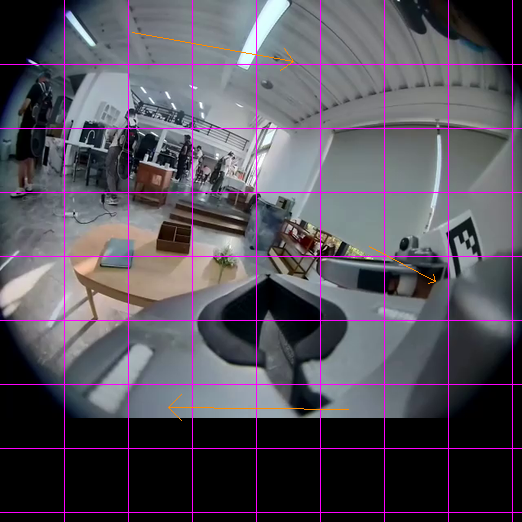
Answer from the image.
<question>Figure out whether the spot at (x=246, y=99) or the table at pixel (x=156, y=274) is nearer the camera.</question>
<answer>table at pixel (x=156, y=274)</answer>
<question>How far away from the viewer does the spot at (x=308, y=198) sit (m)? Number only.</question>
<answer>2.05</answer>
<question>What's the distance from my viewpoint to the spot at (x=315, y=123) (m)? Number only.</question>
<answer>2.00</answer>
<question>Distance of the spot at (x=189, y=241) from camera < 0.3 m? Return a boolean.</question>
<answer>False</answer>
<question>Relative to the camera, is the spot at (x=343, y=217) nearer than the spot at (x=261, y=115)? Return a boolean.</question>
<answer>True</answer>
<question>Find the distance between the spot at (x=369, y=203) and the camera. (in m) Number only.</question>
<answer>1.22</answer>
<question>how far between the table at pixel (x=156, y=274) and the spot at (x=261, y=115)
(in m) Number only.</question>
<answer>3.13</answer>
